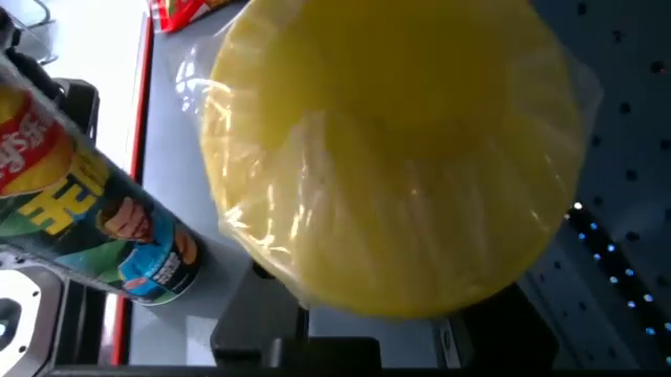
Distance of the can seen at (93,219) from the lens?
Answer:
0.172 m
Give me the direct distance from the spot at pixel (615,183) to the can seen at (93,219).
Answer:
0.279 m
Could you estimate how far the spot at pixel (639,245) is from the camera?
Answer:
0.180 m
